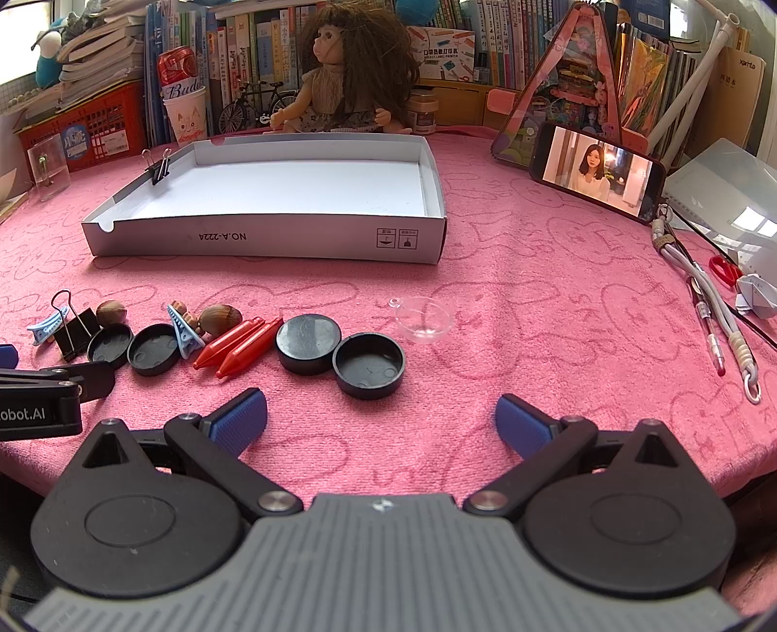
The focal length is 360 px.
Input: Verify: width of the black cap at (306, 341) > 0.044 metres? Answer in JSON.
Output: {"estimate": false}
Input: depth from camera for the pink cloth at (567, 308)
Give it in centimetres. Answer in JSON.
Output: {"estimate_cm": 21.4}
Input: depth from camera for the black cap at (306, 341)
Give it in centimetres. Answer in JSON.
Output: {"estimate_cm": 17.5}
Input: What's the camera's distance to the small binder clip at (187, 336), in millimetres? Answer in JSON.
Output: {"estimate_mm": 170}
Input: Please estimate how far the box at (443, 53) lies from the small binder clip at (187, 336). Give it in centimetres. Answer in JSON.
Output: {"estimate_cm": 58.4}
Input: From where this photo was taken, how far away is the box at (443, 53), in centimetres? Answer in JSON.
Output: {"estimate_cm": 49.2}
